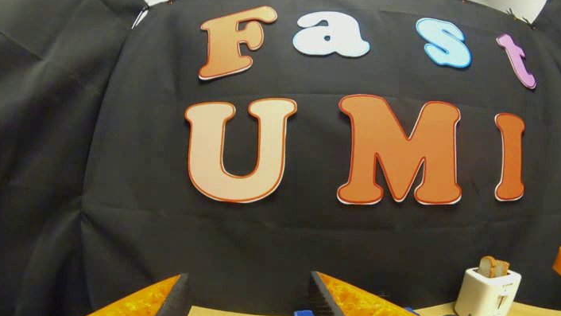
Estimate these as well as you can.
Input: Give me the range from the camera to the surface at (209, 76). Round it.
Output: around 78 centimeters
Input: What's the depth of the surface at (281, 256) in this frame? Round it.
Output: around 65 centimeters
Input: The surface at (211, 141) and the surface at (281, 256): distance? Round it.
Output: around 42 centimeters
Input: When you look at this picture and think about how far things are from the camera, which would you say is nearer, the surface at (195, 32) or the surface at (385, 138)?
Output: the surface at (385, 138)
Input: Let me know the depth of the surface at (131, 62). Round it.
Output: around 74 centimeters
Input: Distance of the surface at (64, 175) from the lens? Round it.
Output: around 54 centimeters
Input: What's the distance from my viewpoint to the surface at (211, 141)? Round it.
Output: around 72 centimeters
